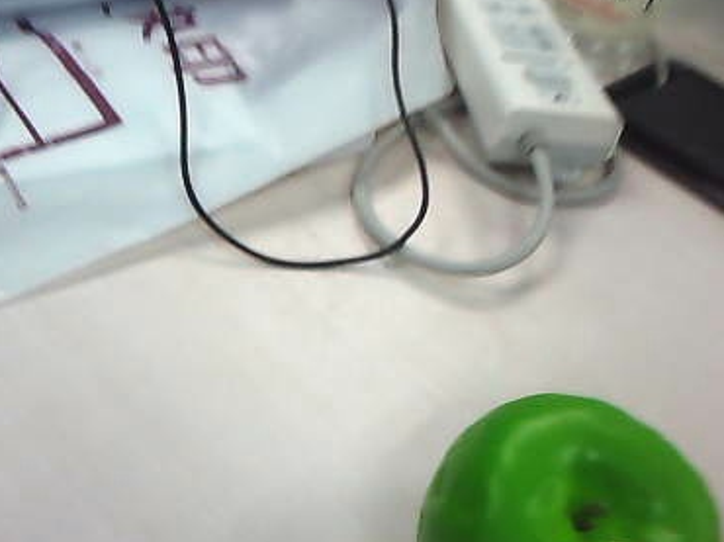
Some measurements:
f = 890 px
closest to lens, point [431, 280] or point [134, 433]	point [134, 433]
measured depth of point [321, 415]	31 centimetres
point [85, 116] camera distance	37 centimetres
